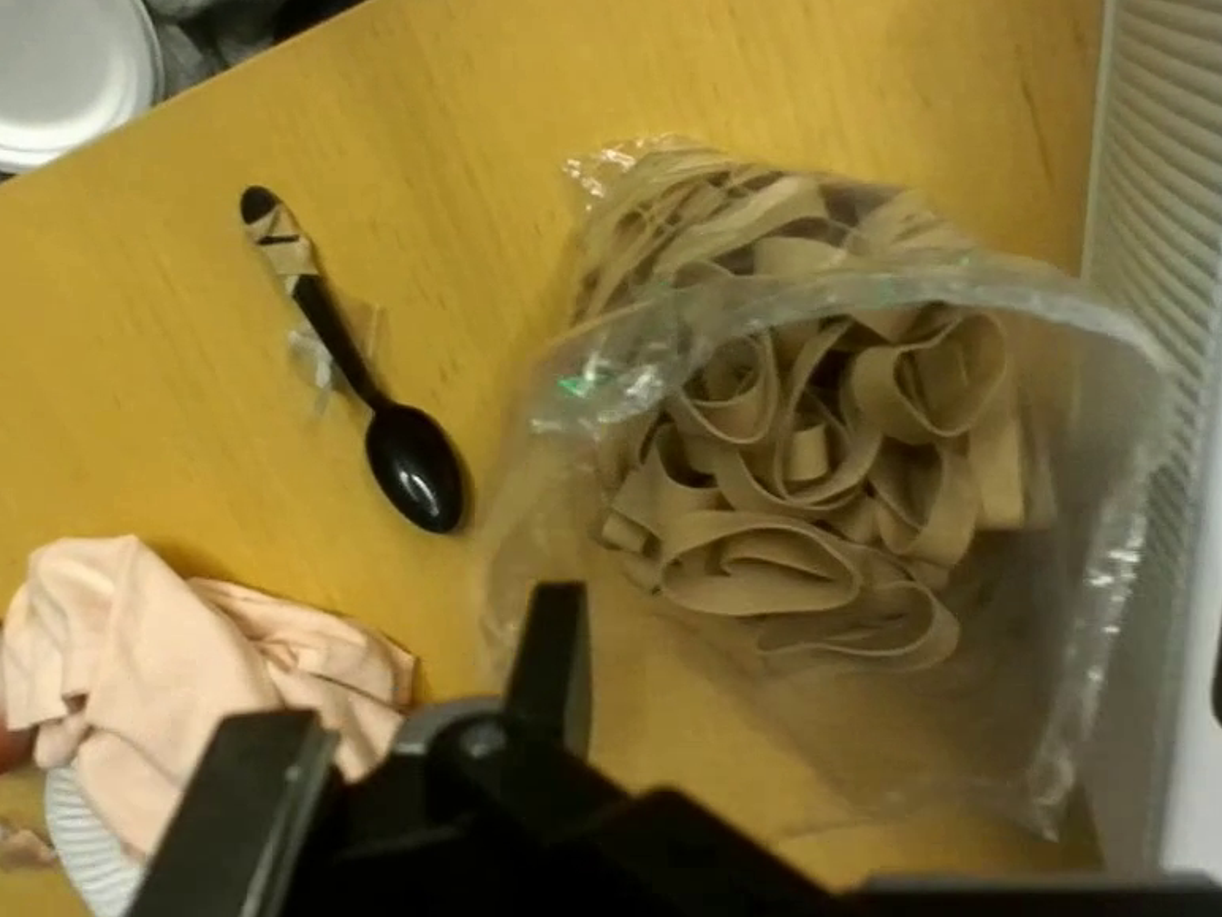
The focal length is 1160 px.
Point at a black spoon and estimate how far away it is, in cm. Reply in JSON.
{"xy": [410, 455], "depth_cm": 47.9}
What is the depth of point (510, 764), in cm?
11.1
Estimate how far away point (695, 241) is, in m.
0.30
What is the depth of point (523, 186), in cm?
43.6
